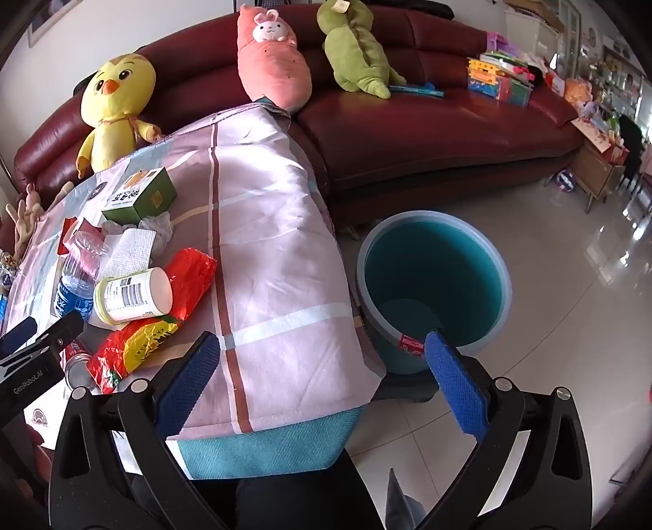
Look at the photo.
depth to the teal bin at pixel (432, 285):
48.0 cm
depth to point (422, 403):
56.4 cm
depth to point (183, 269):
24.4 cm
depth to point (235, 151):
39.5 cm
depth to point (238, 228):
29.9 cm
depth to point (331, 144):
58.5 cm
